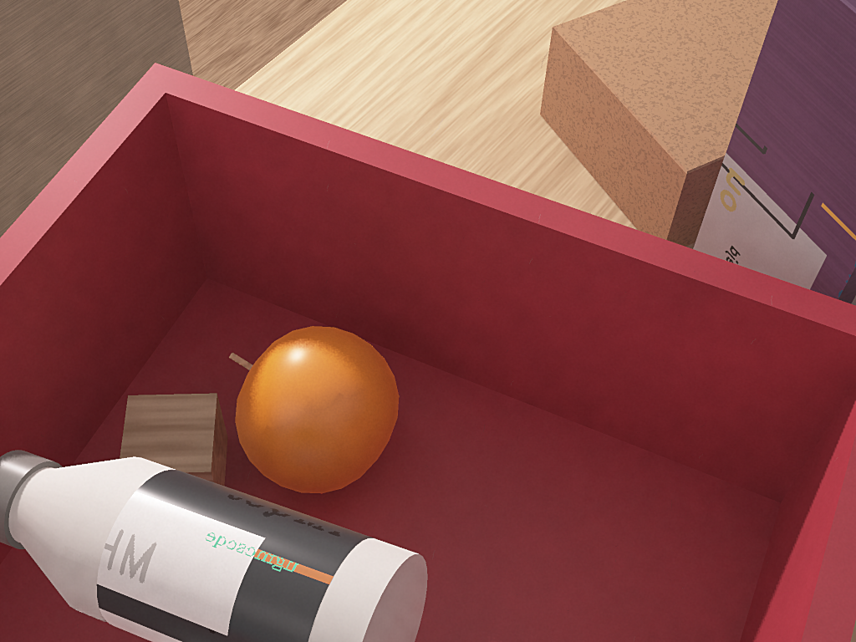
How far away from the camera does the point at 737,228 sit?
431mm

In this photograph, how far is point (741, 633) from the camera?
0.434 metres

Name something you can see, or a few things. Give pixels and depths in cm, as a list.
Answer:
- bottle [203, 557]: 32.2 cm

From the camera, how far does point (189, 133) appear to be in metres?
0.446

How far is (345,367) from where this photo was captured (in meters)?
0.425

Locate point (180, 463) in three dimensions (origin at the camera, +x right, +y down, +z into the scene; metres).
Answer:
(-0.095, 0.055, 0.432)

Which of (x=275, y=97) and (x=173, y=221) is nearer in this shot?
(x=173, y=221)

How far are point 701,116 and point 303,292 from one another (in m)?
0.199

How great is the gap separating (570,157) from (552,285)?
17.8 cm

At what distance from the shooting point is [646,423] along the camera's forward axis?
0.465 metres

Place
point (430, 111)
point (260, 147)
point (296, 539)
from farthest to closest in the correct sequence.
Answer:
point (430, 111) > point (260, 147) > point (296, 539)

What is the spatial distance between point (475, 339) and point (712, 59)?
0.622ft

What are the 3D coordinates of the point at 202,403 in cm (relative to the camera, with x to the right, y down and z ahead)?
(-9.0, 3.3, 44.8)

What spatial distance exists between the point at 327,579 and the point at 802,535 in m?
0.169

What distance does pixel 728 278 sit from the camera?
386 millimetres

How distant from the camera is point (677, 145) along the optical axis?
1.658ft

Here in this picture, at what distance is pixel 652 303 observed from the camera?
1.330 feet

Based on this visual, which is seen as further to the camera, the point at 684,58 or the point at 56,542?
the point at 684,58
